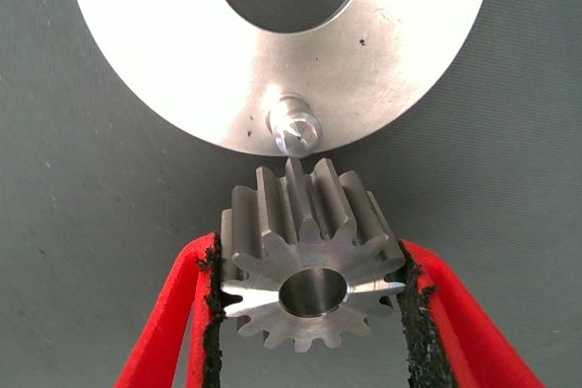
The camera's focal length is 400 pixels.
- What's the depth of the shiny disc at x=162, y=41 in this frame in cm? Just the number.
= 13
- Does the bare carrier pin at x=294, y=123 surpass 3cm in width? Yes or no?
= No
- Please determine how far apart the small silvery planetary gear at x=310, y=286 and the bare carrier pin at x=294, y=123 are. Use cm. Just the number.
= 5
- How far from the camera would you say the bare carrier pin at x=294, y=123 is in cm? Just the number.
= 12
